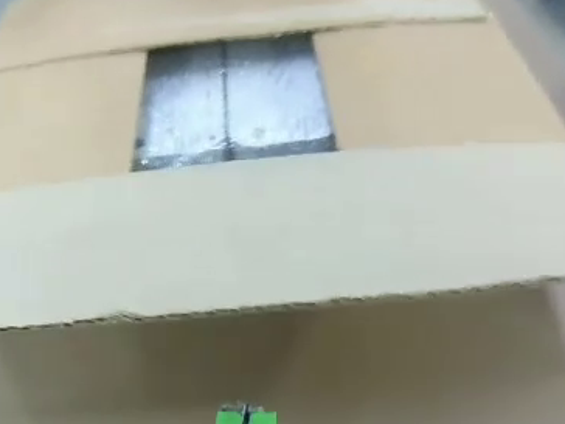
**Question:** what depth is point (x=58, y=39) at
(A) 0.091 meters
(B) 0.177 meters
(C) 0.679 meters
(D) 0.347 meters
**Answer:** (D) 0.347 meters

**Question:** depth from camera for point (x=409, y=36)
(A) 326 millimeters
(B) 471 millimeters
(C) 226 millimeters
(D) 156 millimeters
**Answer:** (A) 326 millimeters

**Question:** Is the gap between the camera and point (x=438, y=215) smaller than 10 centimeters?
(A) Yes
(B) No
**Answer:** (B) No

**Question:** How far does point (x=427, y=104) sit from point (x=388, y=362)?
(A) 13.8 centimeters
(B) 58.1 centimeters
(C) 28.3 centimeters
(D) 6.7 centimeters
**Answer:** (A) 13.8 centimeters

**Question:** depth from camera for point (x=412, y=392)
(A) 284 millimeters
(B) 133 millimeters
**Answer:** (A) 284 millimeters

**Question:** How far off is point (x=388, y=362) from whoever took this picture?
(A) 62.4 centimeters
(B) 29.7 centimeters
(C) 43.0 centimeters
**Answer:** (B) 29.7 centimeters

